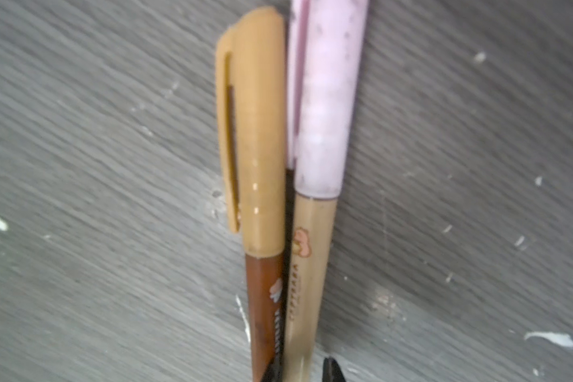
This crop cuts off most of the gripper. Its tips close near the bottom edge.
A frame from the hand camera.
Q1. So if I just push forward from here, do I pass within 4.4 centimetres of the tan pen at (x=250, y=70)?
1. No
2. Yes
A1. 1

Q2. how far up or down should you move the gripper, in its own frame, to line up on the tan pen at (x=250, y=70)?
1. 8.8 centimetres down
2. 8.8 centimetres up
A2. 2

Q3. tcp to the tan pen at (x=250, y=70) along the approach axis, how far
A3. 0.8 centimetres

